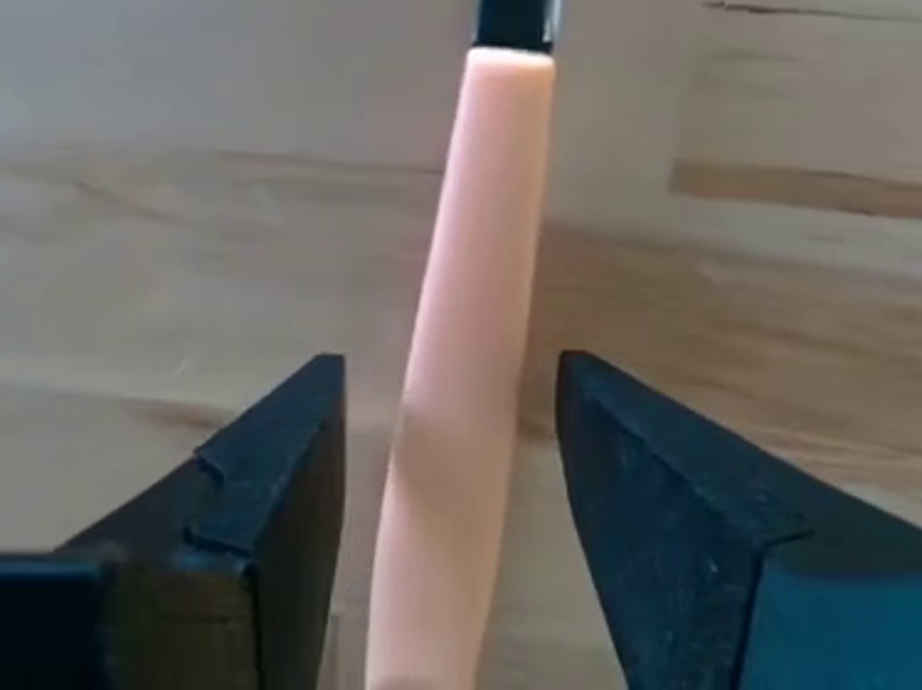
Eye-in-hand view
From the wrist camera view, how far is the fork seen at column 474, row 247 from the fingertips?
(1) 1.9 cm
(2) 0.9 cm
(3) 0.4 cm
1
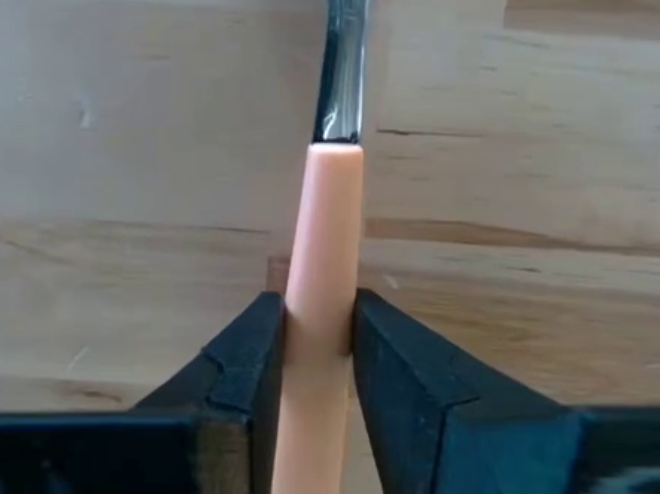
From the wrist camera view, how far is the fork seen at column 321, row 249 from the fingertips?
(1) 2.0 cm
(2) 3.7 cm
1
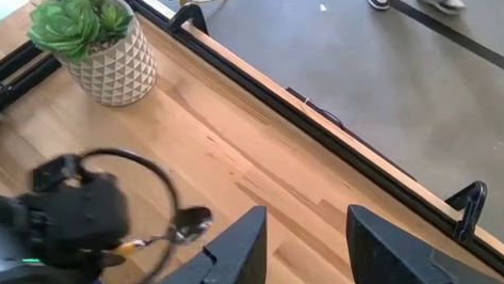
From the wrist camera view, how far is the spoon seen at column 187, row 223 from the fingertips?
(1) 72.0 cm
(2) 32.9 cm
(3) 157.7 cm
2
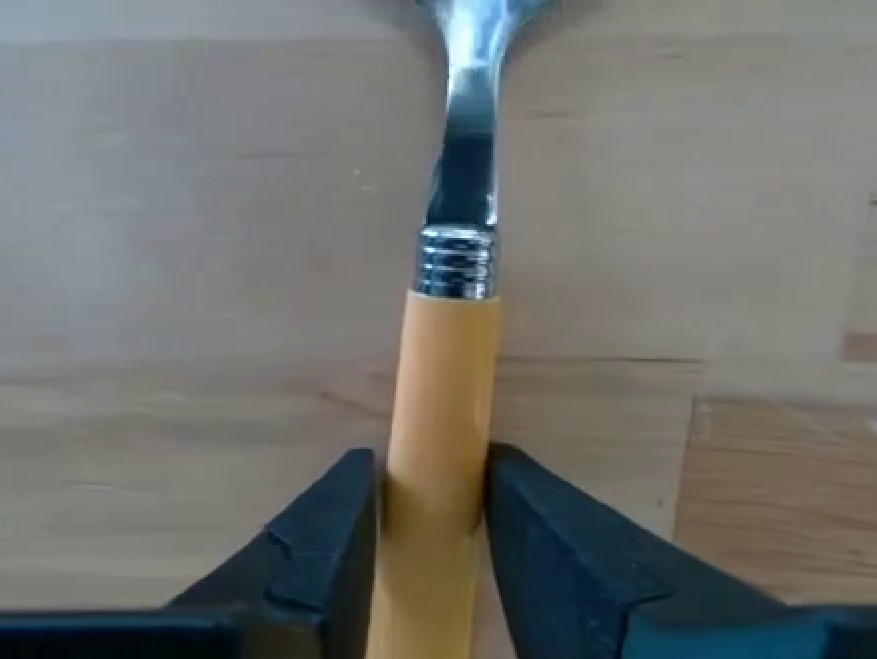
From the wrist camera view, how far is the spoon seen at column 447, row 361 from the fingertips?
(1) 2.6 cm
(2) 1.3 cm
1
